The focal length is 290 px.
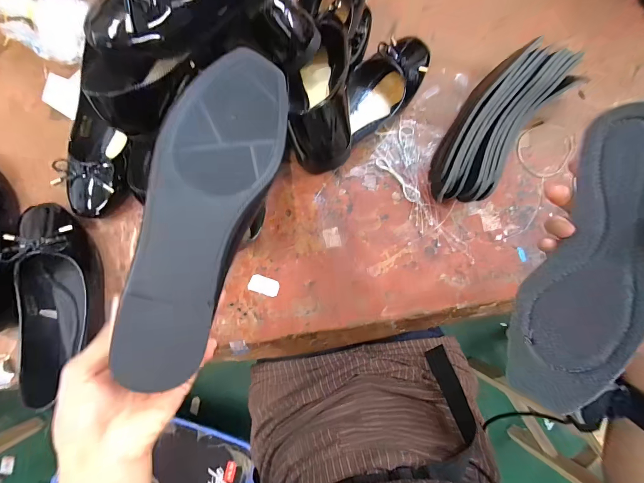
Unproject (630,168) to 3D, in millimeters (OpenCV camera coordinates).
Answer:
(241, -57, 225)

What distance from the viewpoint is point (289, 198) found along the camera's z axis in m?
0.41

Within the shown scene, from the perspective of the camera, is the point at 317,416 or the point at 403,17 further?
the point at 403,17

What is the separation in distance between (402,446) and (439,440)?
0.05m

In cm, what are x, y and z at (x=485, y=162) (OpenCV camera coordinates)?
(20.1, -9.8, 35.5)

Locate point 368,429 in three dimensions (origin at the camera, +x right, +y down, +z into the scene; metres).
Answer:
(0.055, 0.225, 0.346)

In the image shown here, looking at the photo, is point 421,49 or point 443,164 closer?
point 443,164

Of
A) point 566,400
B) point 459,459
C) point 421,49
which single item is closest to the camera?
point 566,400

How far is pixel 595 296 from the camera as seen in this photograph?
0.728ft

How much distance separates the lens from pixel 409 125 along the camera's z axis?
0.42m

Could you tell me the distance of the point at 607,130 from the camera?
233 millimetres

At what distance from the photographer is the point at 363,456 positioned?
0.33m

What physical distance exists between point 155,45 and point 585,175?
0.44 metres

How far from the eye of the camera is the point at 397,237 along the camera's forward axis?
0.41m

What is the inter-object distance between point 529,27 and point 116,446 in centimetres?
71.8

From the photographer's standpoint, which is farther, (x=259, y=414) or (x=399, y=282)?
(x=259, y=414)

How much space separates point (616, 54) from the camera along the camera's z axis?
1.464ft

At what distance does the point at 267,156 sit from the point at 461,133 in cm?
27.4

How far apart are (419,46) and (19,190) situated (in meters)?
0.60

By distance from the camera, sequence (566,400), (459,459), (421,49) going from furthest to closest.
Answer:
(421,49) → (459,459) → (566,400)

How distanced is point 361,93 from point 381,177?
0.13m

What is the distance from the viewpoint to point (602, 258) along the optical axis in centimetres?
22.4

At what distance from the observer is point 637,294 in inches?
8.18
